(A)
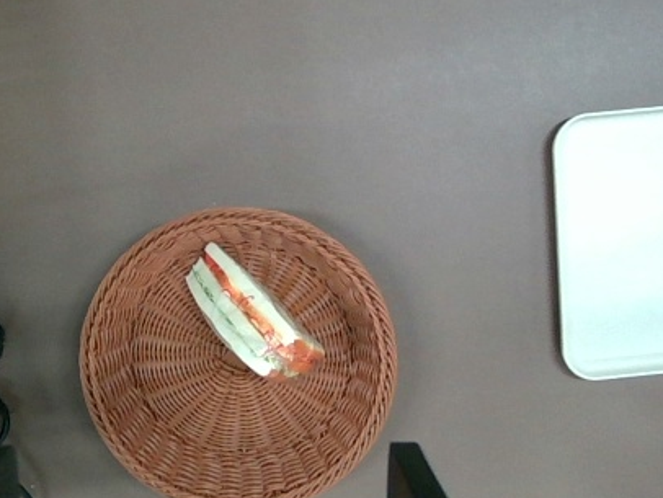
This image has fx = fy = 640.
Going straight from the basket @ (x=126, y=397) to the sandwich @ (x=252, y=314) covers 0.179 m.
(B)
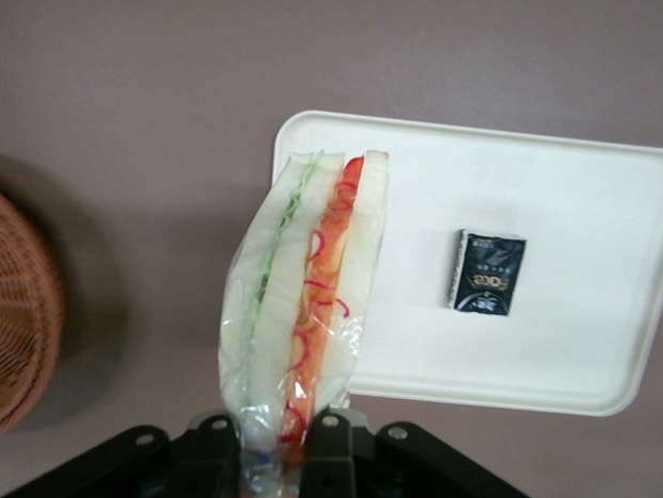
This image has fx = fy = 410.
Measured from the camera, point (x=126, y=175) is 0.389 m away.
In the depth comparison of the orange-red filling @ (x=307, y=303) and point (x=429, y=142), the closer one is the orange-red filling @ (x=307, y=303).
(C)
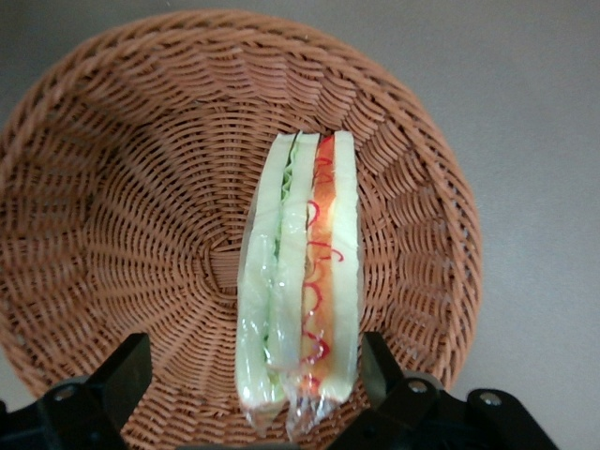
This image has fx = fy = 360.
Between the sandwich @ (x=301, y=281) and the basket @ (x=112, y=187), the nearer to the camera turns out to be the sandwich.
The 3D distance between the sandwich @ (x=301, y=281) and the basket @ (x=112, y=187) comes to 0.163 m.
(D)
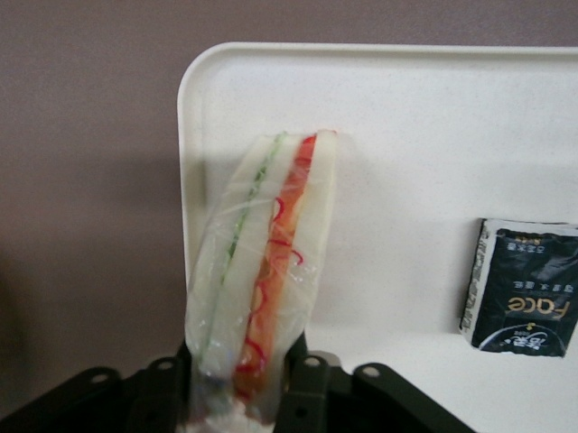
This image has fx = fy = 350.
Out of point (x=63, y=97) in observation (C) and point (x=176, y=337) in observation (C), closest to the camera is point (x=63, y=97) in observation (C).
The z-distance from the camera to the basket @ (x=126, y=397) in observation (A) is 0.607 m.
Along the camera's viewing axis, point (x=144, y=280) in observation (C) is 0.255 m out.
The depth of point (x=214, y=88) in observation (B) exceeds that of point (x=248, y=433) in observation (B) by 0.251 m.
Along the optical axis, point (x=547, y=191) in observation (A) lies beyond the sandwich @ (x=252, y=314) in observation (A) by 0.106 m.
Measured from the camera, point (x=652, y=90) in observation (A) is 0.630 m away.
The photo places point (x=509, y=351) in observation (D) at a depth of 0.201 m.
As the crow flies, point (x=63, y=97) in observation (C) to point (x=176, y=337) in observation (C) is 0.169 m.
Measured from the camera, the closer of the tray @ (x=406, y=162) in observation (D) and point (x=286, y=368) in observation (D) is point (x=286, y=368) in observation (D).
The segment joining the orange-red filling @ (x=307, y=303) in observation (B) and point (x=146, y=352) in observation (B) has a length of 0.356 m.
